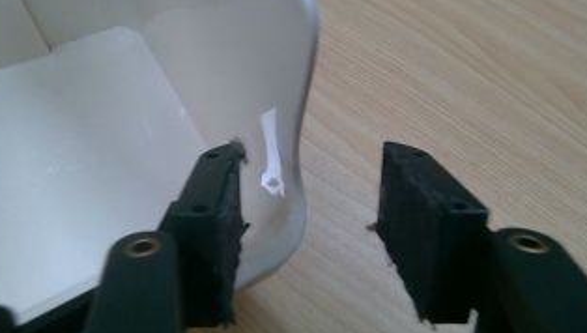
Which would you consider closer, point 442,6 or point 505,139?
point 505,139

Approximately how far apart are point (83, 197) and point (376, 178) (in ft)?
0.431

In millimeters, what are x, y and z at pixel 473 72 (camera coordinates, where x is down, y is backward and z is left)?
(-54, -230, -102)

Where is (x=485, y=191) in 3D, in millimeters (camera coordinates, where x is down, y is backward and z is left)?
(12, -194, -90)

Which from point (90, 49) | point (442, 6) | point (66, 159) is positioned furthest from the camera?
point (442, 6)

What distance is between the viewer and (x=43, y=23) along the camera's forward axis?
195 millimetres

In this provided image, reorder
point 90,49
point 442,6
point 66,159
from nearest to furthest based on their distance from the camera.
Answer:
1. point 66,159
2. point 90,49
3. point 442,6

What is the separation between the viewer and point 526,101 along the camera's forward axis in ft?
0.733

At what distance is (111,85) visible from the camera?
20.0 cm

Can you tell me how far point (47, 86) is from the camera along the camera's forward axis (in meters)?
0.195

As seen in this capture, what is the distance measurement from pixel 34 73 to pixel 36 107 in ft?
0.070

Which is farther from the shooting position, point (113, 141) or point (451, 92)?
point (451, 92)

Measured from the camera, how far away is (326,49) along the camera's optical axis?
227 millimetres

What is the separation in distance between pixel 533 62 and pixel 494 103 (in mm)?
46

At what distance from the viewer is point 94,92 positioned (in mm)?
197

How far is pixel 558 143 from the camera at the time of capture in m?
0.212

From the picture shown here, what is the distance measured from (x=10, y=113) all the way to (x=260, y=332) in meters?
0.154

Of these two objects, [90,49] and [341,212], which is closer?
[341,212]

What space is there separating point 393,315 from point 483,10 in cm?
20.1

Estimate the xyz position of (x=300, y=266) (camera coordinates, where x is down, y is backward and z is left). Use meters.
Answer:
(0.041, -0.169, -0.002)

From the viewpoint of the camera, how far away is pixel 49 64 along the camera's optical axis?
201 millimetres

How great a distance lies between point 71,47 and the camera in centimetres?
20.8

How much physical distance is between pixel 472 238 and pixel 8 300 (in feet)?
0.523
